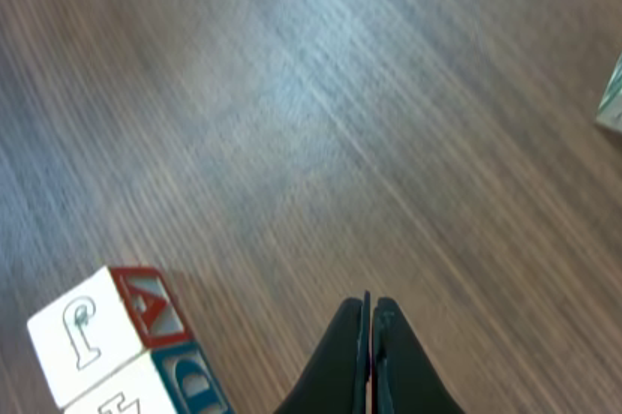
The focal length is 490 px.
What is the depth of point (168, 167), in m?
0.19
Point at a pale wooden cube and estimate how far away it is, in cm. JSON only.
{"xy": [167, 384], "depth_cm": 13.8}
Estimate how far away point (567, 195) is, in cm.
16.3
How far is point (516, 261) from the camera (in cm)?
16.0
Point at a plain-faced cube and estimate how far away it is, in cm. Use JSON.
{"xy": [116, 317], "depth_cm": 14.4}
